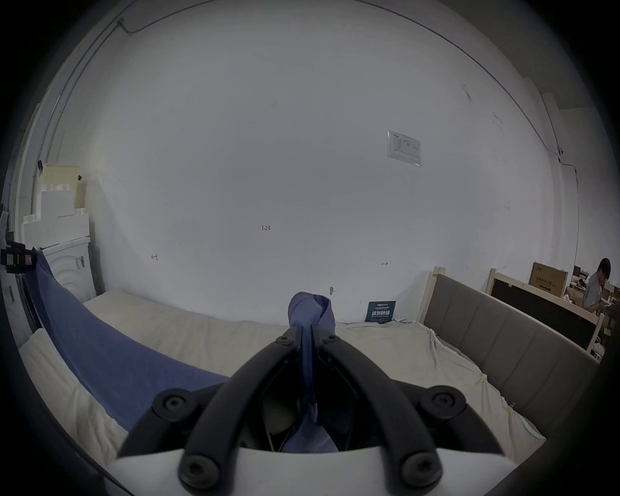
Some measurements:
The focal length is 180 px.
Q1. What's the distance from my viewpoint to the point at (286, 122)?
a: 0.737 m
b: 0.386 m
A1. a

Q2. how far away is the point at (204, 257) from the camera in this shot
a: 2.848 m
b: 1.519 m
c: 0.432 m
d: 0.810 m
A2. d

Q3. What distance is there between the point at (229, 287) and the point at (161, 168)?
a: 1.480 m
b: 5.873 m
c: 2.948 m
d: 0.743 m
A3. d

Q4. So how far away from us is the point at (285, 270) in this picture?
a: 0.419 m
b: 0.862 m
A4. b

